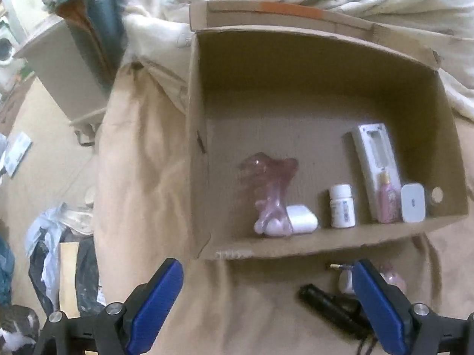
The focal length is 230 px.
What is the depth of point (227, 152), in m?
0.253
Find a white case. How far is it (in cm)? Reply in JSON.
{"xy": [302, 220], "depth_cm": 22.1}
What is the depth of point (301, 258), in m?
0.239
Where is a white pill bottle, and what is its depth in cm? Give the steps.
Pixel: (342, 206)
Endpoints: (330, 207), (354, 205)
Apparent size = sqrt((354 - 330)^2 + (207 - 205)^2) = 24 px
True size: about 2.7 cm
Depth = focal length * true size / apparent size = 230 * 2.7 / 24 = 25.9 cm
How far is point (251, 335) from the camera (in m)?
0.203
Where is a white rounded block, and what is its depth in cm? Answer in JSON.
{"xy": [413, 203], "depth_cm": 21.9}
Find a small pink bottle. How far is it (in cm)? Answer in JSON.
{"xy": [387, 199], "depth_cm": 23.9}
